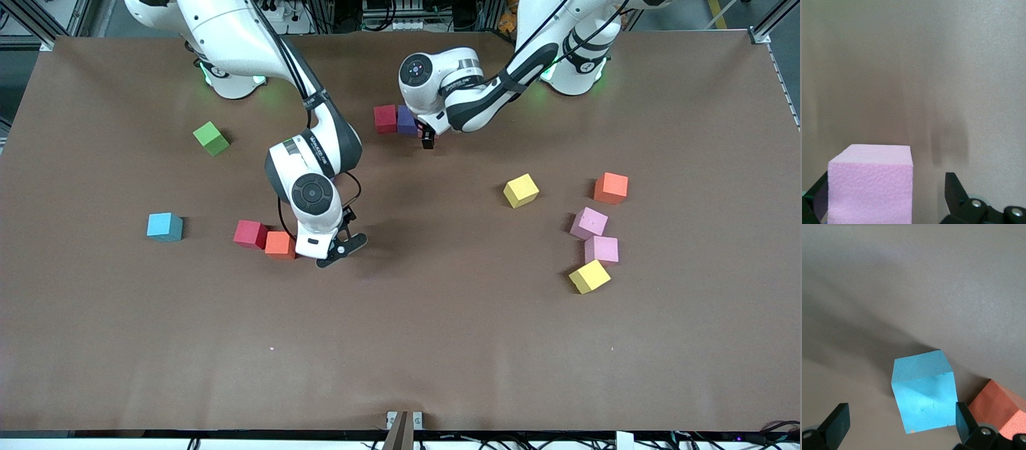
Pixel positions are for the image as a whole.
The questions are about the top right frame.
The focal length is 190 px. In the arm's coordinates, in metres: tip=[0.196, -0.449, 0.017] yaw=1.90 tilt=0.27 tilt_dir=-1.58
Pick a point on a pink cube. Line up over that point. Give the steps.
Pink cube: at (870, 186)
Spot straight below the gripper: (891, 181)
Offset right in the image ≈ -0.001 m
Offset up in the image ≈ 0.012 m (measured parallel to the ground, though from here the point appears below the landing spot)
Image right, in the arm's axes = (cos(yaw), sin(yaw)) = (cos(1.90), sin(1.90)) = (-0.323, 0.946)
Image up, in the arm's axes = (-sin(yaw), cos(yaw)) = (-0.946, -0.323)
Move = offset right × image right + offset up × image up = -0.001 × (-0.323, 0.946) + 0.012 × (-0.946, -0.323) = (-0.011, -0.005) m
Target = tip + move = (0.196, -0.449) + (-0.011, -0.005) = (0.185, -0.454) m
Distance to move = √((-0.011)² + (-0.005)²) = 0.012 m
Already lined up (within 0.02 m)? 0.012 < 0.02, so yes
